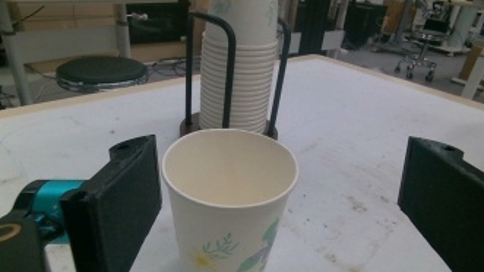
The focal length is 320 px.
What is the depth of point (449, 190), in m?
0.082
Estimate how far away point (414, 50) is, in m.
3.860
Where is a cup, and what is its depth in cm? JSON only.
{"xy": [228, 168], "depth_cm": 19.7}
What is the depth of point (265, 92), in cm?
31.7
